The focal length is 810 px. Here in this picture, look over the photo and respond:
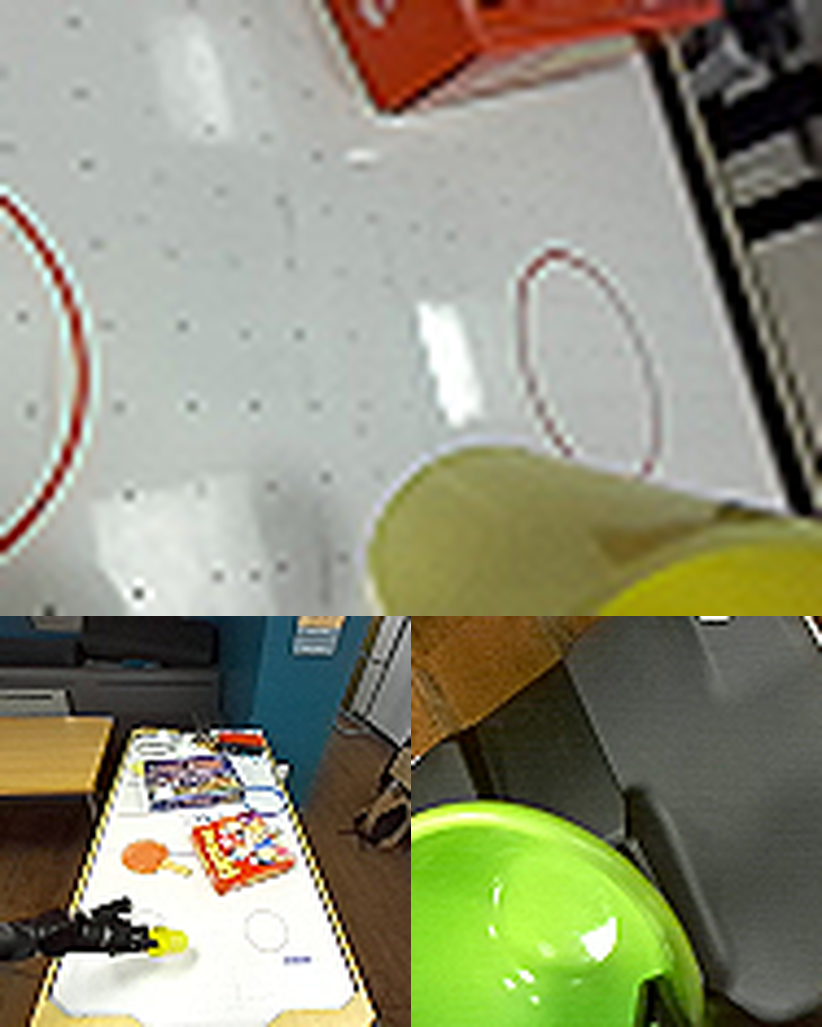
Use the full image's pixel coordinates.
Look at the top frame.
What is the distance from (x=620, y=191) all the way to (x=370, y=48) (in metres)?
0.221

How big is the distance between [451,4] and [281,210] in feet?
0.370

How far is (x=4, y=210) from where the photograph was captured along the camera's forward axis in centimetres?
20.7

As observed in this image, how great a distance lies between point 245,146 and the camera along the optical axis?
0.939 ft

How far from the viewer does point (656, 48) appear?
2.077 feet

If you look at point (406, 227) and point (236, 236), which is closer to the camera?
point (236, 236)

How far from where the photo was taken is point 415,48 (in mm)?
343

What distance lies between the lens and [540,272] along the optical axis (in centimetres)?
41.6

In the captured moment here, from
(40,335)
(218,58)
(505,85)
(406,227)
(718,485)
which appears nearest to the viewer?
(40,335)

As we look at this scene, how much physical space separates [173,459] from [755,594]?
147 millimetres

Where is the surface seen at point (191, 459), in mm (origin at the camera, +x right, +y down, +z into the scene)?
(-63, 44, 226)

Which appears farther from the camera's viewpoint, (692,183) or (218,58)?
(692,183)

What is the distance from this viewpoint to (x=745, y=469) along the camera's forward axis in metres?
0.524

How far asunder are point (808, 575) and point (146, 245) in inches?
7.31

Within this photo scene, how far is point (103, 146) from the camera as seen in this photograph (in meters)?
0.238

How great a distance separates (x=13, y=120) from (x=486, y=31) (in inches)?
7.61

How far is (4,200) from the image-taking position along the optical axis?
8.18 inches

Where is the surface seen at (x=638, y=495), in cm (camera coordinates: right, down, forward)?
(3.3, 2.8, 12.8)

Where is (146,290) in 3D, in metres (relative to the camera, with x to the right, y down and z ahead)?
(-0.078, -0.006, 0.233)

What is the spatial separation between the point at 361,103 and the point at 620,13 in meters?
0.163

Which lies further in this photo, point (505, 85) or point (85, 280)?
point (505, 85)

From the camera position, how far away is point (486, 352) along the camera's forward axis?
35.9cm

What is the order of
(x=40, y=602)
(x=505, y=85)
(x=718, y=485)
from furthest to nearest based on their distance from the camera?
(x=718, y=485)
(x=505, y=85)
(x=40, y=602)
